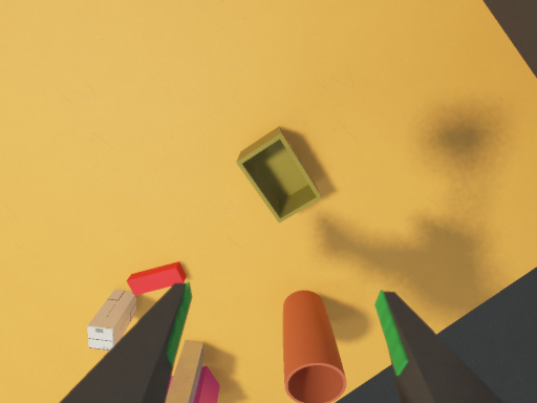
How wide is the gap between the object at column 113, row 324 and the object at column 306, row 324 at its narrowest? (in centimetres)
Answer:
17 cm
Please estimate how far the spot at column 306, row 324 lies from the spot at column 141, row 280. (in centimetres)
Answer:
19 cm
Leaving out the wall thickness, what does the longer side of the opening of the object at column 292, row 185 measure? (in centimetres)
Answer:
6 cm
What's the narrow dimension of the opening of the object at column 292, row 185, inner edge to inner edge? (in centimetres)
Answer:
4 cm
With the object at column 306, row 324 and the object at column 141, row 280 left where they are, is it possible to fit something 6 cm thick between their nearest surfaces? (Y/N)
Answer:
Y
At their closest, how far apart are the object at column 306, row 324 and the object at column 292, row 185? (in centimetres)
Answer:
11 cm
